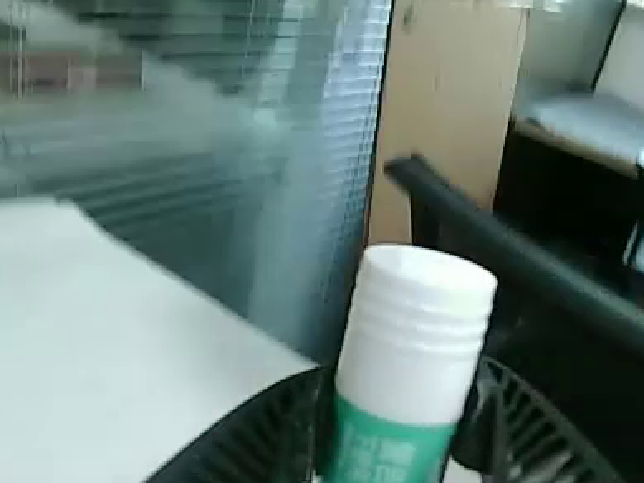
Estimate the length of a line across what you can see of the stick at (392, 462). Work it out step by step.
Actual size ≈ 2.0 cm
Edges: (328, 448), (442, 473)
Size in pixels = √((442 - 328)² + (473 - 448)²) = 117 px
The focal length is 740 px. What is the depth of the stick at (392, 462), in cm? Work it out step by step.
Distance from the camera = focal length × actual size / size in pixels = 740 × 2.0 / 117 = 12.6 cm
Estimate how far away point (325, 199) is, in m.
1.209
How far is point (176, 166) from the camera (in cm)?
95.1
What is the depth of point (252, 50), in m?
0.971
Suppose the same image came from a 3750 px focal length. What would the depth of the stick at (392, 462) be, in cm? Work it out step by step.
Distance from the camera = focal length × actual size / size in pixels = 3750 × 2.0 / 117 = 64.1 cm
